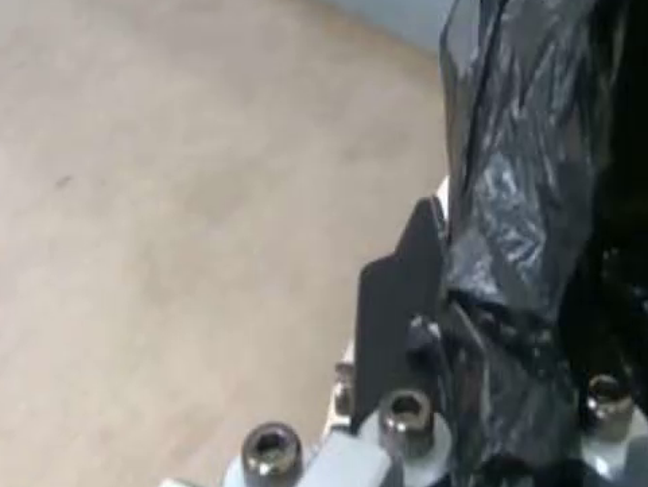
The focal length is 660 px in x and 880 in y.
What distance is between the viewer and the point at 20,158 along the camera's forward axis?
680 mm

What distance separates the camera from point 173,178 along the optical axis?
2.068ft

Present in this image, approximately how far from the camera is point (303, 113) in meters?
0.64

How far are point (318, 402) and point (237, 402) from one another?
6.4 cm

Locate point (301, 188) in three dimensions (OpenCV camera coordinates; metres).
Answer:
(-0.019, -0.037, 0.597)

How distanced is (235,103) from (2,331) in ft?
0.85

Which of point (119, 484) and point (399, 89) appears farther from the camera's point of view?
point (399, 89)

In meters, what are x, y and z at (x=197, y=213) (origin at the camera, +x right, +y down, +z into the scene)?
(-0.113, -0.019, 0.606)

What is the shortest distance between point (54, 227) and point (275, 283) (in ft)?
0.74

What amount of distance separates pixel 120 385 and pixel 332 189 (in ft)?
0.70

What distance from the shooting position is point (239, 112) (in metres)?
0.66

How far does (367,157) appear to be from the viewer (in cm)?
60.1

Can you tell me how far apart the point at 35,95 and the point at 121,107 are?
4.15 inches

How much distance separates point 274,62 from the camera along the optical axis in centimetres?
68.0

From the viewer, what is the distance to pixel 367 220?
568mm

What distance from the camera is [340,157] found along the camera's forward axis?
60.6cm

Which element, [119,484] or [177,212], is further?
[177,212]

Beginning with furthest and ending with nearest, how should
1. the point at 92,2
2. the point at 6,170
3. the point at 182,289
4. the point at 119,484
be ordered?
the point at 92,2, the point at 6,170, the point at 182,289, the point at 119,484

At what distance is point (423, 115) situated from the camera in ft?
2.01

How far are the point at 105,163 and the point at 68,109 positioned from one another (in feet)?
0.28

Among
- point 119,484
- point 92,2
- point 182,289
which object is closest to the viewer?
point 119,484

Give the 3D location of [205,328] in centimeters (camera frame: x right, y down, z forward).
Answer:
(-9.6, 5.3, 54.7)

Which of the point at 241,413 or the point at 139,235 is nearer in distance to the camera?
the point at 241,413
